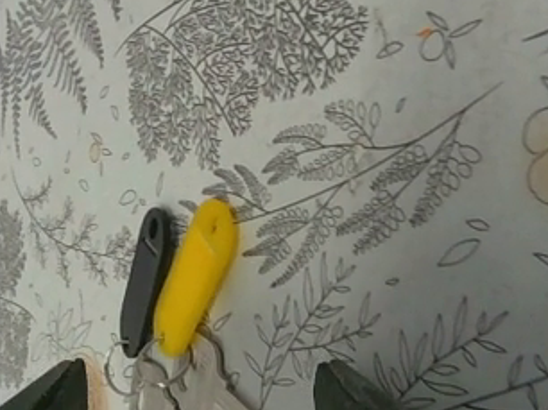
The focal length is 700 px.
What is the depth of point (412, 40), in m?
0.135
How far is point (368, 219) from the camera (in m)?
0.145
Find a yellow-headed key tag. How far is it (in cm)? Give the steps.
Pixel: (197, 276)
Endpoints: (162, 354), (227, 204)
Span in the image = √((227 - 162)² + (354 - 204)²) = 163 px
Real span ≈ 4.7 cm
Distance = focal length × real span / span in the image = 700 × 4.7 / 163 = 20.2 cm
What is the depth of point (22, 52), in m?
0.319
